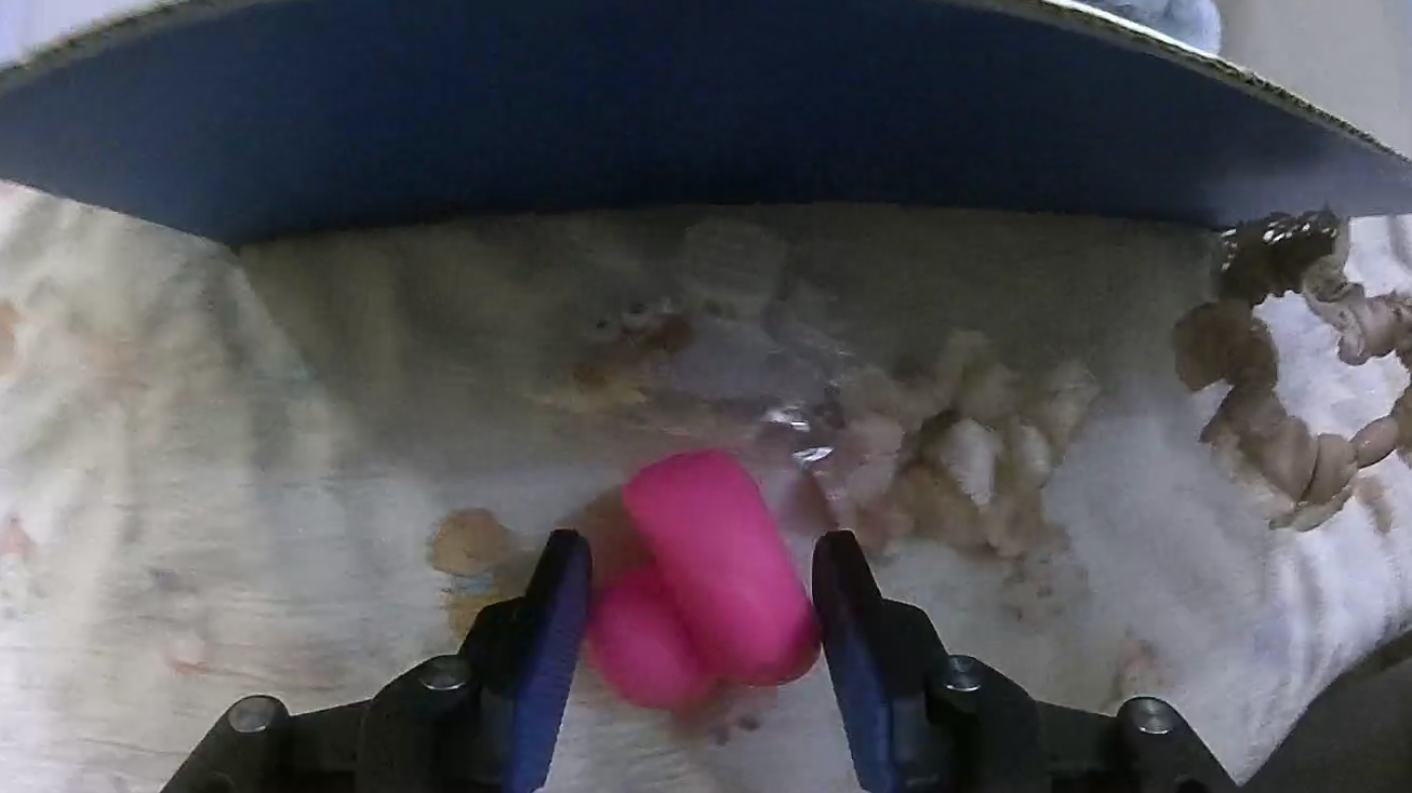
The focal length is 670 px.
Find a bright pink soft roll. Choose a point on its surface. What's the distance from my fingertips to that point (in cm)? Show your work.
Where the fingertips would meet: at (700, 545), depth ≈ 13.1 cm
Bright pink soft roll: at (698, 512), depth ≈ 10.5 cm
Forward = object depth − fingertip depth = 10.5 − 13.1 = -2.6 cm
Right of the fingertips ≈ 0.0 cm
Down from the fingertips ≈ -1.2 cm
Distance = √(forward² + right² + down²) = √((-2.6)² + 0.0² + (-1.2)²) = 2.9 cm
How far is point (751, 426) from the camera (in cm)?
14.2
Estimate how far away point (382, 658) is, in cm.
12.0
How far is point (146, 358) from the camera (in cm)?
12.3
